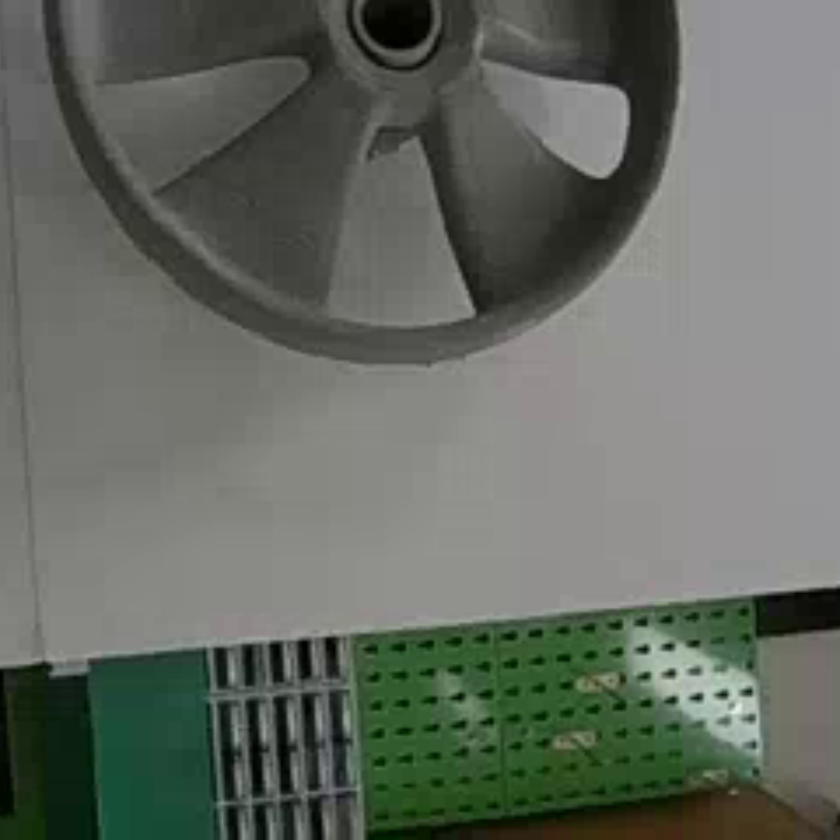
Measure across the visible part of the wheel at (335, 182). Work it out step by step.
Physical size ≈ 25.3 cm
Edges: (96, 182), (656, 182)
Size in the image = 656 − 96 = 560 px
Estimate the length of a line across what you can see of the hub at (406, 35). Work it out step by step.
Physical size ≈ 3.5 cm
Edges: (358, 35), (439, 35)
Size in the image = 439 − 358 = 81 px
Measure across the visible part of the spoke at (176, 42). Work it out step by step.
Physical size ≈ 8.8 cm
Edges: (99, 42), (306, 42)
Size in the image = 306 − 99 = 207 px
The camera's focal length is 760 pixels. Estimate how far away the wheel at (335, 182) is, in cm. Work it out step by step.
Depth = focal length × physical size / size in the image = 760 × 25.3 / 560 = 34.3 cm
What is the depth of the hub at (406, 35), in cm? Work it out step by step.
Depth = focal length × physical size / size in the image = 760 × 3.5 / 81 = 32.8 cm
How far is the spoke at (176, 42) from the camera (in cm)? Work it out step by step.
Depth = focal length × physical size / size in the image = 760 × 8.8 / 207 = 32.3 cm
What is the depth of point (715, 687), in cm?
137.3
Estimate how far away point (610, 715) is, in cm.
135.2
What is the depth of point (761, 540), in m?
0.46
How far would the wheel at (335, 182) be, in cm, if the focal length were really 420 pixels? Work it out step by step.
Depth = focal length × physical size / size in the image = 420 × 25.3 / 560 = 19.0 cm
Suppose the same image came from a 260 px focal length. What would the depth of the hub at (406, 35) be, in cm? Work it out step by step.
Depth = focal length × physical size / size in the image = 260 × 3.5 / 81 = 11.2 cm
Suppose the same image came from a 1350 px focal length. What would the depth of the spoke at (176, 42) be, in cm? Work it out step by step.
Depth = focal length × physical size / size in the image = 1350 × 8.8 / 207 = 57.4 cm
